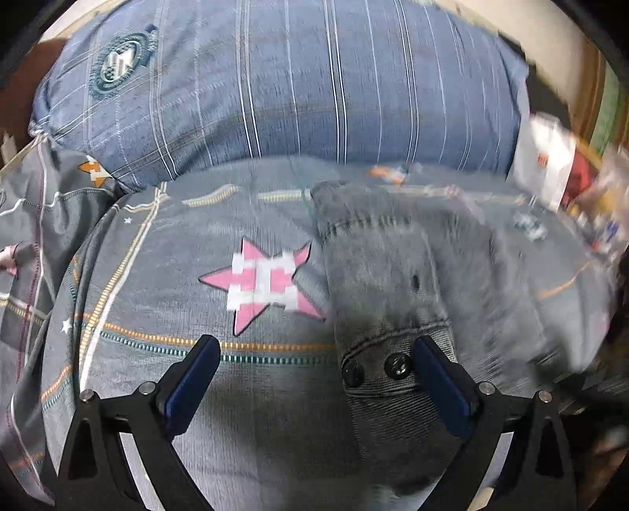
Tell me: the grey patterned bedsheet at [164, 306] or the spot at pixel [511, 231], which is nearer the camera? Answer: The grey patterned bedsheet at [164, 306] is the nearer one.
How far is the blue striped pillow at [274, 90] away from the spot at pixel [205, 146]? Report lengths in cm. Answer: Close to 14.9 centimetres.
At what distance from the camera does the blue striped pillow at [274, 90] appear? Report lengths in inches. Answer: Somewhere near 12.4 inches.
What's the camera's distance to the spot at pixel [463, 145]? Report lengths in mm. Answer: Its depth is about 430 millimetres.
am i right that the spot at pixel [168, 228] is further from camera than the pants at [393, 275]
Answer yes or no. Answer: yes
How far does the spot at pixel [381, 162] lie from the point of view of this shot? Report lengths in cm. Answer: Maybe 44.1 centimetres.
